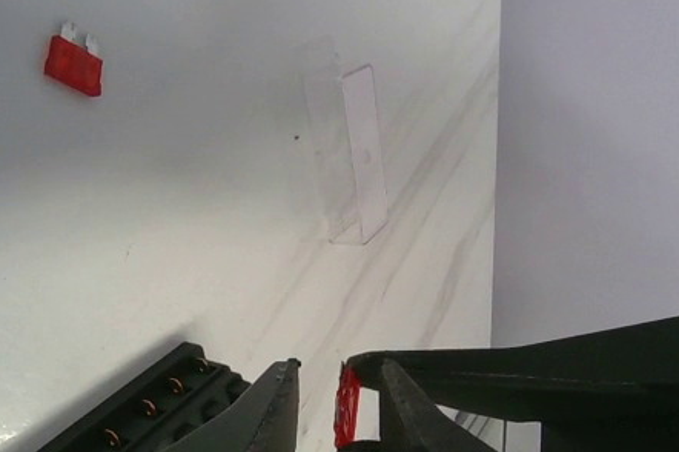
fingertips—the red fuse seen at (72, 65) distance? 12.3 centimeters.
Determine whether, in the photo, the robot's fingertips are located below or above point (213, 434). Above.
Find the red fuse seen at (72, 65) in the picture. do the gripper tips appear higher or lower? Lower.
